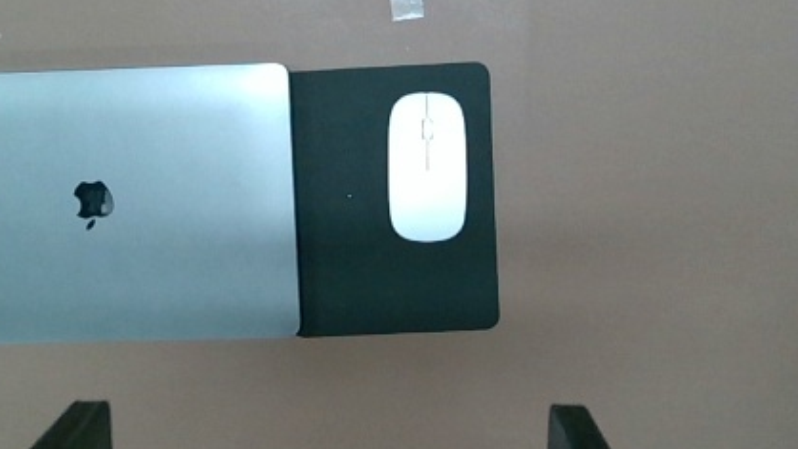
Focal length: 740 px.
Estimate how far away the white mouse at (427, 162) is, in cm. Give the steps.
Real span ~ 11.4 cm
Opposite edges: (427, 92), (427, 241)
Span in the image = 241 - 92 = 149 px
Depth = focal length * real span / span in the image = 740 * 11.4 / 149 = 56.6 cm
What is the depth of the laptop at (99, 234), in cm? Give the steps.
Real span ~ 20.6 cm
Opposite edges: (93, 71), (103, 339)
Span in the image = sqrt((103 - 93)**2 + (339 - 71)**2) = 268 px
Depth = focal length * real span / span in the image = 740 * 20.6 / 268 = 56.9 cm
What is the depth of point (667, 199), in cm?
56.3
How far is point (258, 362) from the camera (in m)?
0.581
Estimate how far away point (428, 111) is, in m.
0.561
